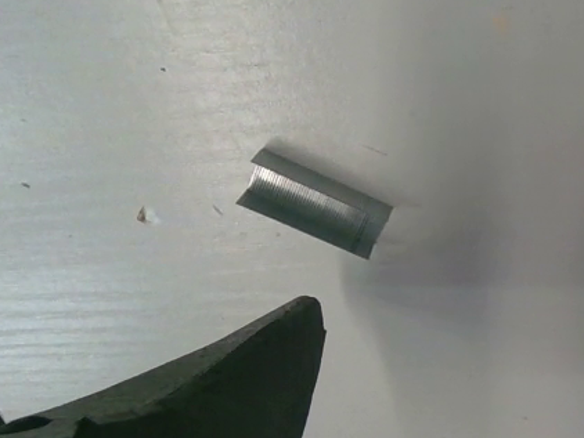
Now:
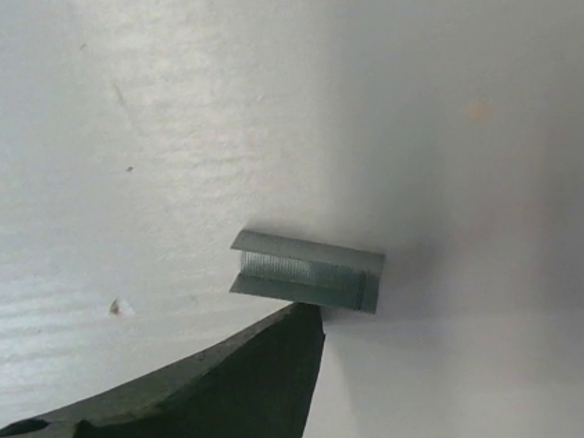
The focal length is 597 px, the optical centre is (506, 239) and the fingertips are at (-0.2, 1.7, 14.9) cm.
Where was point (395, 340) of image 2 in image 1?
[415, 306]
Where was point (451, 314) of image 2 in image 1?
[470, 281]
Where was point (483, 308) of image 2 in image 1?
[504, 278]
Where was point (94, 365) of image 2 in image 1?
[121, 275]
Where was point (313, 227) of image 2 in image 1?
[336, 144]
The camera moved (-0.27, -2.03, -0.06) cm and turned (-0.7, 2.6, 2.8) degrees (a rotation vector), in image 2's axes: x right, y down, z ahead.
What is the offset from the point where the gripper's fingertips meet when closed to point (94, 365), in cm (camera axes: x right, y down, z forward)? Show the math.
Match in image 1: (121, 275)
Lens distortion: small
With the camera's turn undone = (121, 275) rotated by (0.7, -2.6, -2.8) degrees = (84, 289)
Parallax in y = 289 - 365 = -76 px
Pixels from centre = 289 - 239 = 50 px
Depth = (focal length · move down - pixels from centre · move ahead) / parallax = (597 · (-2.03) - 50 · (-0.06)) / (-76) = (-1211.91 - (-3)) / (-76) = -1208.91 / (-76) = 15.9 cm
Right of the camera = (x - centre x) · depth / focal length = (94 - 506) · 15.9 / 597 = -11.0 cm
Down from the camera = (y - centre y) · depth / focal length = (365 - 239) · 15.9 / 597 = 3.4 cm
Offset = (right, down, depth) - fingertips = (-11.0, 3.4, 15.9) - (-0.2, 1.7, 14.9) = (-10.8, 1.7, 1.0) cm
Between the fingers? no
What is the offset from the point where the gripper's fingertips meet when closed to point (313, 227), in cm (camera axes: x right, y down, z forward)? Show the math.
Match in image 1: (336, 144)
Lens distortion: small
With the camera's turn undone = (336, 144) rotated by (0.7, -2.6, -2.8) degrees = (301, 144)
Parallax in y = 144 - 227 = -83 px
Pixels from centre = 144 - 239 = -95 px
Depth = (focal length · move down - pixels from centre · move ahead) / parallax = (597 · (-2.03) - (-95) · (-0.06)) / (-83) = (-1211.91 - 5.7) / (-83) = -1217.61 / (-83) = 14.7 cm
Right of the camera = (x - centre x) · depth / focal length = (313 - 506) · 14.7 / 597 = -4.8 cm
Down from the camera = (y - centre y) · depth / focal length = (227 - 239) · 14.7 / 597 = -0.3 cm
Offset = (right, down, depth) - fingertips = (-4.8, -0.3, 14.7) - (-0.2, 1.7, 14.9) = (-4.6, -2.0, -0.2) cm
Between the fingers? maybe
